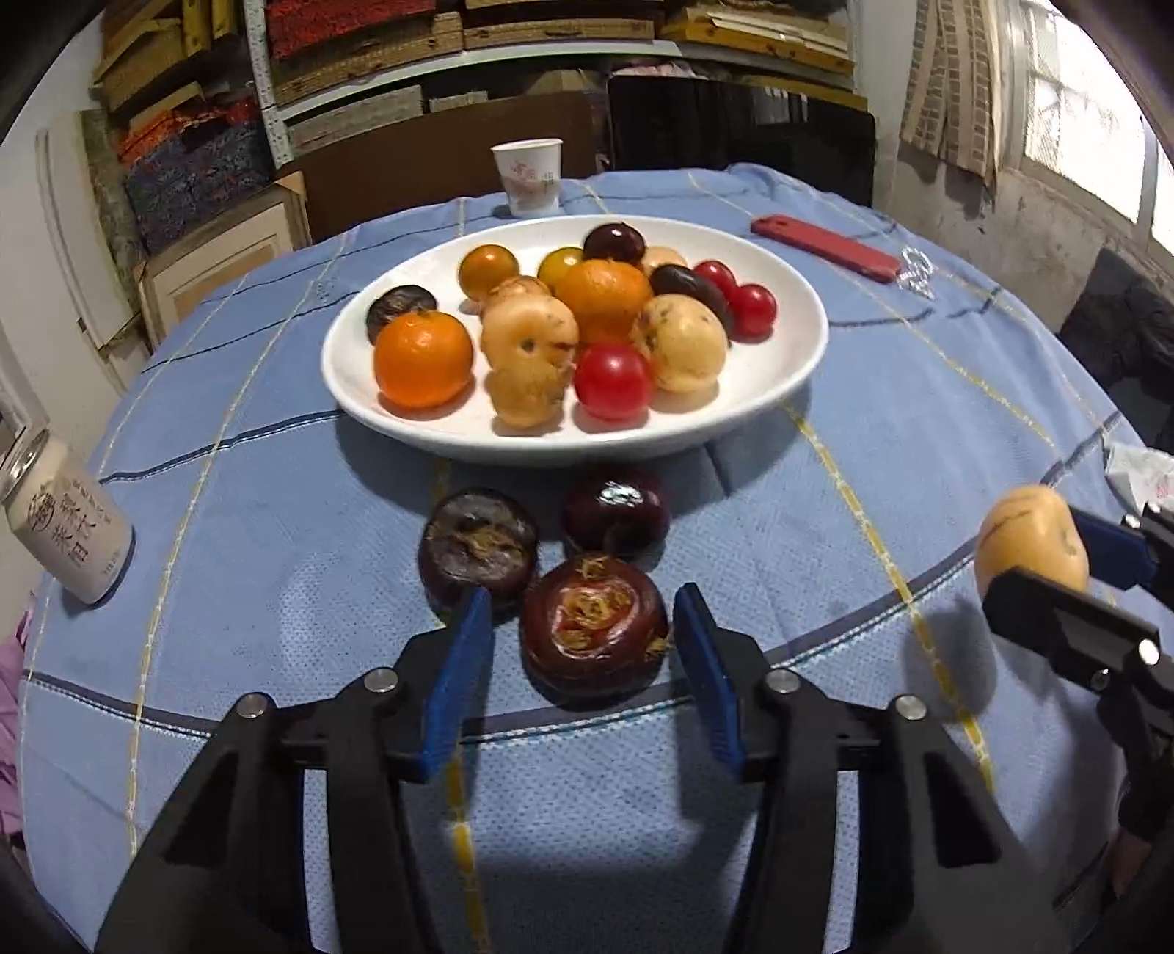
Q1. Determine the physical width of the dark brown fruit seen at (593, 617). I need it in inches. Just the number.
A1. 1.6

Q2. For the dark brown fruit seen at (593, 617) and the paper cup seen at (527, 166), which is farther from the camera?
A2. paper cup

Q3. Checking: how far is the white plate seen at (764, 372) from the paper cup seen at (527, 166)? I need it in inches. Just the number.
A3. 13.8

